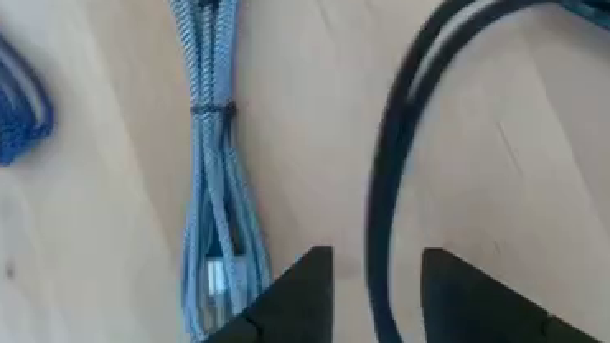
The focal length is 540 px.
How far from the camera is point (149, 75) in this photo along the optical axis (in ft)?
0.65

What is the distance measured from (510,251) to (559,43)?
69 mm

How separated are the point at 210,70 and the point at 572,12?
0.392 ft

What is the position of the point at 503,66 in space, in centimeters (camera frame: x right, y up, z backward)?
(6.5, 3.4, -17.2)

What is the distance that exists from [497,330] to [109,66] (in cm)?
17.4

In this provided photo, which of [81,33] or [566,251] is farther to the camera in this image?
[81,33]

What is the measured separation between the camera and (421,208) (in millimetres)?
176

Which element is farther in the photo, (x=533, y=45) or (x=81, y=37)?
(x=81, y=37)

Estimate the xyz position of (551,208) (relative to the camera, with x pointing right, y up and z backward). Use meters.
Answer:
(0.079, -0.012, -0.168)

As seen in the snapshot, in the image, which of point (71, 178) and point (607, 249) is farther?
point (71, 178)

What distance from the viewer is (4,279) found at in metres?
0.21

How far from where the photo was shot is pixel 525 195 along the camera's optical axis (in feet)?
0.56

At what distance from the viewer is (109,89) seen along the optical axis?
7.92 inches

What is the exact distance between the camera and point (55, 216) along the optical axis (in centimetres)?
20.4

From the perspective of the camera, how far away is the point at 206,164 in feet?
0.58

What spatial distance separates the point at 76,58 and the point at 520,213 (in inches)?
6.60

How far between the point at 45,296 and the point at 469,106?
168mm

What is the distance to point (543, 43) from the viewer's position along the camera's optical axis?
0.17 metres

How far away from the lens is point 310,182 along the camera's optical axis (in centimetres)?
18.4

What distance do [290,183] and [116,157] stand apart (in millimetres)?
66

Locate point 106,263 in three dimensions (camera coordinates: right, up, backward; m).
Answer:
(-0.072, -0.034, -0.199)
